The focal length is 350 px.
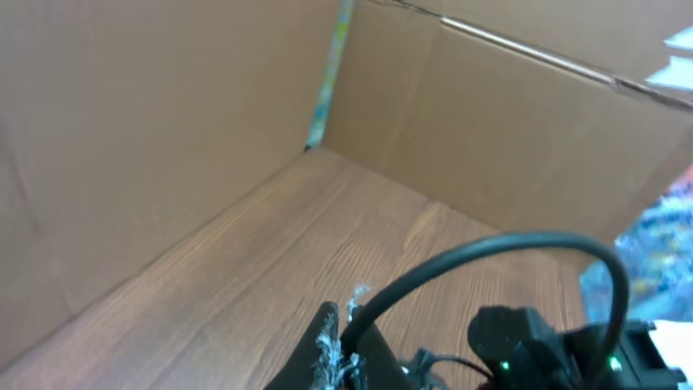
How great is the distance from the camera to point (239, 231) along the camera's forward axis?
29.12 inches

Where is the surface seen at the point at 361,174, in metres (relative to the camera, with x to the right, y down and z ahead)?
(0.040, -0.061, 1.035)

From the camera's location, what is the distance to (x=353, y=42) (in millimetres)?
909

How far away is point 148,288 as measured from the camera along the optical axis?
584 millimetres

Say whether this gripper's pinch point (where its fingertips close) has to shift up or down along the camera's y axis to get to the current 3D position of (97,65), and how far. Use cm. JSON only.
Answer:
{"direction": "up", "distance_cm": 18.2}

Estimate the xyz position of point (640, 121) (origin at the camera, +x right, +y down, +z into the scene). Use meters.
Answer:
(0.622, -0.157, 0.739)

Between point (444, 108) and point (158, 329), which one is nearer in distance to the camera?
point (158, 329)

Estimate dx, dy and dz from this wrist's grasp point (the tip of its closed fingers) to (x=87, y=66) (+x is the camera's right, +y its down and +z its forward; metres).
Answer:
(-0.287, -0.177, 0.290)

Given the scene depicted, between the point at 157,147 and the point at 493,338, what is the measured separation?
1.678ft

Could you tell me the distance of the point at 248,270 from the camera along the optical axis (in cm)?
66.6

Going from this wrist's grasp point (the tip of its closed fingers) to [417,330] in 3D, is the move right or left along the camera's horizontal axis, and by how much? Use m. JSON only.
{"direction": "right", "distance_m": 0.131}

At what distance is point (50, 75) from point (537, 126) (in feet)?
2.915

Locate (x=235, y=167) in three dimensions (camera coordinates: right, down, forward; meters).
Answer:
(-0.238, -0.060, 0.746)

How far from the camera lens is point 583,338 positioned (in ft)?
1.159

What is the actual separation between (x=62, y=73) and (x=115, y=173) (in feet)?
0.497

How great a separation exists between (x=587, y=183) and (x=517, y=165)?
16.4 centimetres

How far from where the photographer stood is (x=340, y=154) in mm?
1099

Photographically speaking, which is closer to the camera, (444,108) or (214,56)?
(214,56)

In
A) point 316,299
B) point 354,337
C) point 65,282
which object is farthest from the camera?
point 316,299

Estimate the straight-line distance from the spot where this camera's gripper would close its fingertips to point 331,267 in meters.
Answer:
0.641

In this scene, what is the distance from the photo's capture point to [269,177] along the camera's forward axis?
3.001ft

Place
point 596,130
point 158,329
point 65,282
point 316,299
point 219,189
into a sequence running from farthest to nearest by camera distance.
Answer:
point 596,130
point 219,189
point 316,299
point 158,329
point 65,282

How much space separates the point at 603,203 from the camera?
0.846 metres

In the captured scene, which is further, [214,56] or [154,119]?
[214,56]

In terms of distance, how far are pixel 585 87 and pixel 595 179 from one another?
0.737 feet

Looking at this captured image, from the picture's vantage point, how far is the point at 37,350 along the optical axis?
473 millimetres

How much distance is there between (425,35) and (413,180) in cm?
39.1
